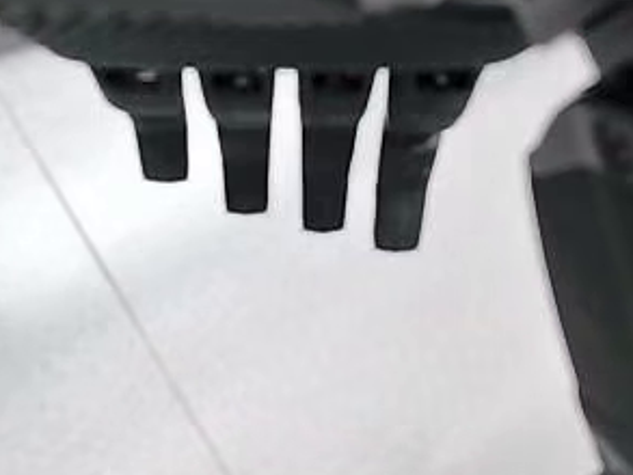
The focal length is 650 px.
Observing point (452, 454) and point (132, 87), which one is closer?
point (132, 87)

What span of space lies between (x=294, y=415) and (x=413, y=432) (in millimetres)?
163

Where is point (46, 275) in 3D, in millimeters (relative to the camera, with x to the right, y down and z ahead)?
(-233, 32, 549)

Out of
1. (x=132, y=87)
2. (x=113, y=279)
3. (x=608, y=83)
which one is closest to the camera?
(x=608, y=83)

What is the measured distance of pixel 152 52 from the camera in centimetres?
8.1

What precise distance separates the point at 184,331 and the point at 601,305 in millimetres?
559

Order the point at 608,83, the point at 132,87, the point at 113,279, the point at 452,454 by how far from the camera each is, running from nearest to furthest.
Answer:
the point at 608,83, the point at 132,87, the point at 113,279, the point at 452,454

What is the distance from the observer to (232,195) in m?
0.15

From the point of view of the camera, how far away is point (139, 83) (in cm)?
10.3

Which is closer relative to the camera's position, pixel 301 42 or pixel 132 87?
pixel 301 42

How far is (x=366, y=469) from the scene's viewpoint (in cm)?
69.4

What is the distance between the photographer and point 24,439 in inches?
20.19

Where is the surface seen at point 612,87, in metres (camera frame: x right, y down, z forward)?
(0.031, -0.016, 0.073)

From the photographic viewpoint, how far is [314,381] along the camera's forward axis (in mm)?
683

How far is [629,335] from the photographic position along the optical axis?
79 mm

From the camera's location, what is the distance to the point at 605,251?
0.08 meters

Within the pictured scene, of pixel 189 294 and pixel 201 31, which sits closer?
pixel 201 31

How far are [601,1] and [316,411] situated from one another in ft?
2.09

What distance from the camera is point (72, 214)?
573 millimetres

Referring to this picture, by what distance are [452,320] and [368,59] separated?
76.3cm

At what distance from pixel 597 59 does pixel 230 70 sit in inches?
1.79

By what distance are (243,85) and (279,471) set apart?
1.929 ft

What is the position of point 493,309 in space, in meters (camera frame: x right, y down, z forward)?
(0.231, 0.095, 0.866)
